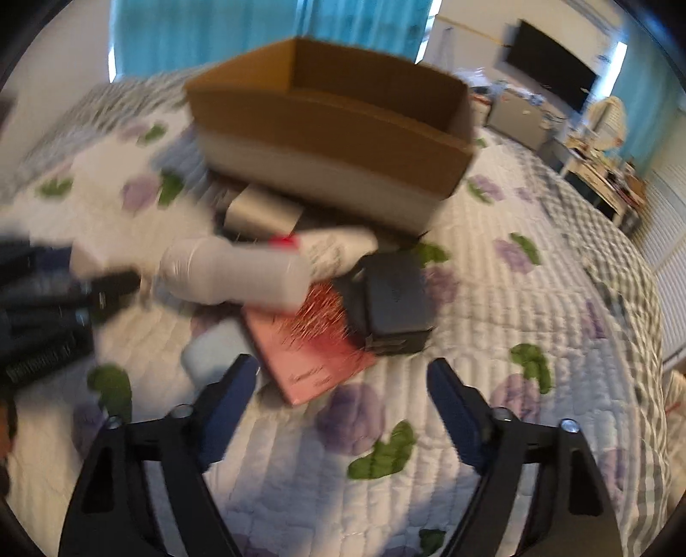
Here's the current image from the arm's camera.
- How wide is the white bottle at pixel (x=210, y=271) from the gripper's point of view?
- approximately 1.2 in
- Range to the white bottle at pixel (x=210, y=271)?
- approximately 5.1 in
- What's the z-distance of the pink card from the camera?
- approximately 5.3 in
